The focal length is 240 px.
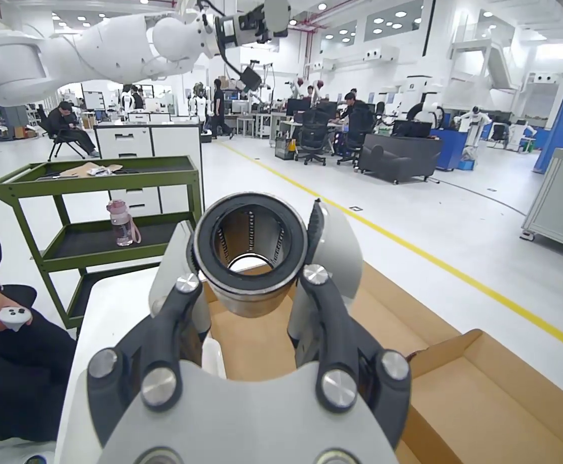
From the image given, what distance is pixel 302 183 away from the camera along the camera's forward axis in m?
3.267

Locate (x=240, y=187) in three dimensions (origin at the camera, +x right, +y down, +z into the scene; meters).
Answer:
(-0.527, -0.563, 2.995)

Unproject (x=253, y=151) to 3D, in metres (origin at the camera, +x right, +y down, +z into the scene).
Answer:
(-0.585, -1.687, 4.925)

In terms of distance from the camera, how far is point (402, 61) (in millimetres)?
5380

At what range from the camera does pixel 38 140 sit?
431.8 cm

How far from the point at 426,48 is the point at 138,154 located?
647.9cm

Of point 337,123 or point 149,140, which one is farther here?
point 337,123

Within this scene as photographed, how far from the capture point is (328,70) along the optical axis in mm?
5946

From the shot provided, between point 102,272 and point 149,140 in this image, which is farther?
point 149,140

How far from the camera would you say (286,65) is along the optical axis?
235.31 inches

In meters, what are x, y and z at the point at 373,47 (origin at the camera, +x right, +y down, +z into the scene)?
(2.242, -4.468, 5.582)

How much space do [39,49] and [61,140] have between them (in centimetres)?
454.7

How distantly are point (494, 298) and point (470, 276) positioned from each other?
21.2cm

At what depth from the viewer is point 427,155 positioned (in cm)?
336.5

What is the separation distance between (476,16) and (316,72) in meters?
3.536

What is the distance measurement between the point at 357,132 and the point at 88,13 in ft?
24.939

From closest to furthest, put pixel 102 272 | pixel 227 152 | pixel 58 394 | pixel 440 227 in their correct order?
pixel 58 394 < pixel 102 272 < pixel 440 227 < pixel 227 152

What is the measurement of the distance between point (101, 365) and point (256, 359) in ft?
1.401

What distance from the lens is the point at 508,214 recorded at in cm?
262.7

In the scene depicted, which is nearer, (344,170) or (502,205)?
(502,205)

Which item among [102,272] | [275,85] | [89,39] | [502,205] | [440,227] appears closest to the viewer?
[89,39]

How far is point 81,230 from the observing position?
1.088 m

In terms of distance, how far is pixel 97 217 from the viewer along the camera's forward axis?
6.784 ft
